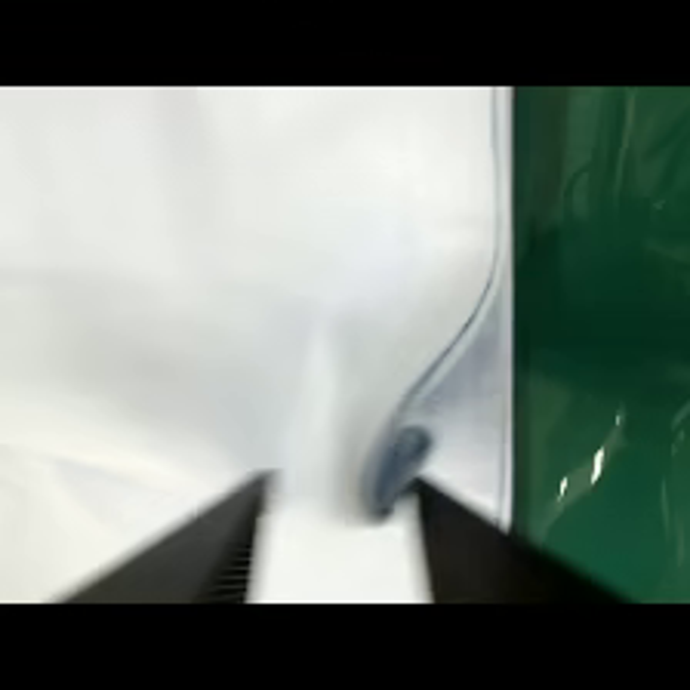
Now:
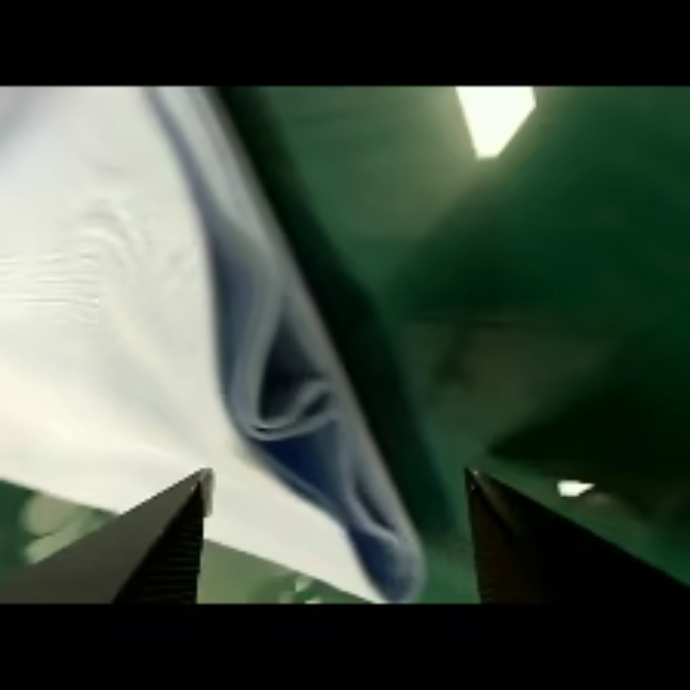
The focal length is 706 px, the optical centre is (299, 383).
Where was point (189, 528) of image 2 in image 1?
on the gripper
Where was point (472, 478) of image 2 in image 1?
on the gripper
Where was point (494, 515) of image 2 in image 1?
on the gripper
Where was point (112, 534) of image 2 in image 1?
on the gripper
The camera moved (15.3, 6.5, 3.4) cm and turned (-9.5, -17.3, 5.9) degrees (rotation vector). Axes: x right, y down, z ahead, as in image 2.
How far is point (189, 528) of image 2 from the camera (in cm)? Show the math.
Same point in image 1: it moves with the camera, so can't triangulate
Depth ≈ 14.9 cm
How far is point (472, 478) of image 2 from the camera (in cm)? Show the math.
Same point in image 1: it moves with the camera, so can't triangulate
Depth ≈ 15.8 cm
